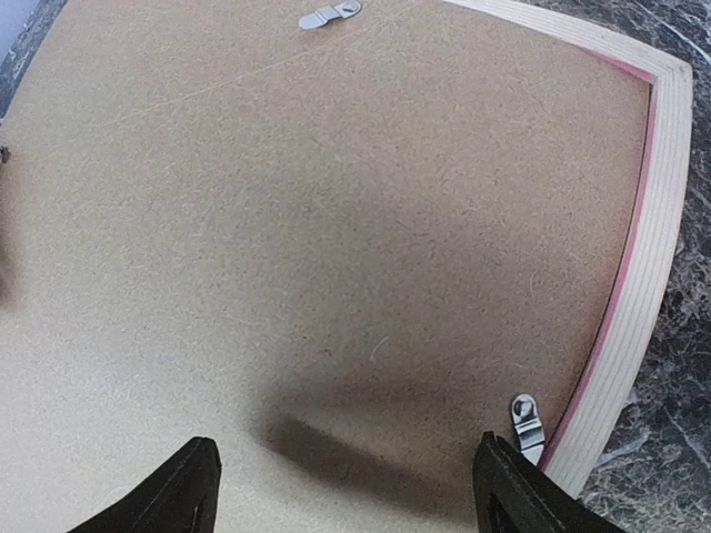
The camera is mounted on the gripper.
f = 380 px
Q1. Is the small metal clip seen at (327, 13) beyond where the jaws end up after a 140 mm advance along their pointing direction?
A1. no

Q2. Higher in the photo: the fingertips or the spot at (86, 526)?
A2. the fingertips

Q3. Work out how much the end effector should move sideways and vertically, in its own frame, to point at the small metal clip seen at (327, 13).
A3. left 8 mm, then up 124 mm

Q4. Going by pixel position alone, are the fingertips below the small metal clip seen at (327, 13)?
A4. yes

